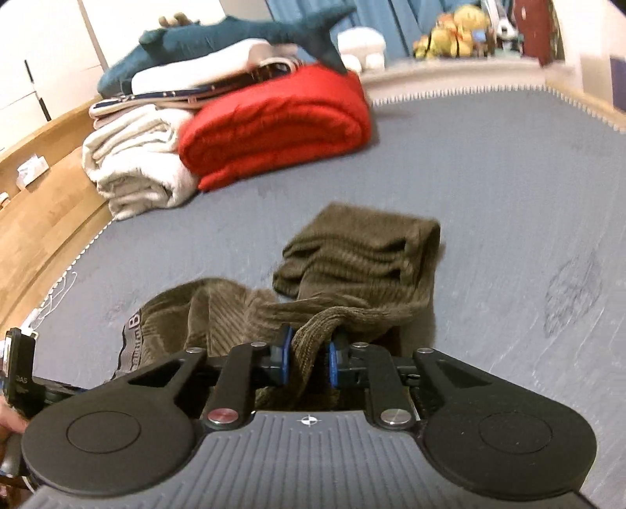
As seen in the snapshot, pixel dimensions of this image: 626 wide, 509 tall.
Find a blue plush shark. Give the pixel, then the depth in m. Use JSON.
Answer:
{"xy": [234, 35], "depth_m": 0.766}

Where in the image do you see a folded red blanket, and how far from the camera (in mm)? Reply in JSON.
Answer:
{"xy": [273, 133], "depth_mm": 771}

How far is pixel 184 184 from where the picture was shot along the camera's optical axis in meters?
0.934

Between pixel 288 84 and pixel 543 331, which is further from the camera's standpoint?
pixel 288 84

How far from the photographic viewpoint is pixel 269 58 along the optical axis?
2.446 ft

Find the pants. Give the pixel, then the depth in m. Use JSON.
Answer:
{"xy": [364, 250], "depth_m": 0.318}

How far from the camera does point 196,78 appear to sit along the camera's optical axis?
786 millimetres

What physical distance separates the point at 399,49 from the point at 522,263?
1.649 meters

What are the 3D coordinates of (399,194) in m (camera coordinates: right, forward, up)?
(0.175, 0.549, 0.138)

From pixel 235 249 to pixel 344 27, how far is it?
5.352 ft

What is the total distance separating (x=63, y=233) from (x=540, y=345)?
60.98 inches

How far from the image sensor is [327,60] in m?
0.762

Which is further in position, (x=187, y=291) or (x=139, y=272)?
(x=139, y=272)

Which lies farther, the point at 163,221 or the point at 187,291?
the point at 163,221

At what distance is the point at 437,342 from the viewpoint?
296 mm

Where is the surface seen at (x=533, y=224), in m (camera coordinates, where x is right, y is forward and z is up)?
(0.347, 0.357, 0.062)

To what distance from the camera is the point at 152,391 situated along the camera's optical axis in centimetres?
6.1

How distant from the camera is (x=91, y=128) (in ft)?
3.353

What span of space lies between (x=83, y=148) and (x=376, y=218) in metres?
1.357

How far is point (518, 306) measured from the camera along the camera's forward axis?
28.1 centimetres
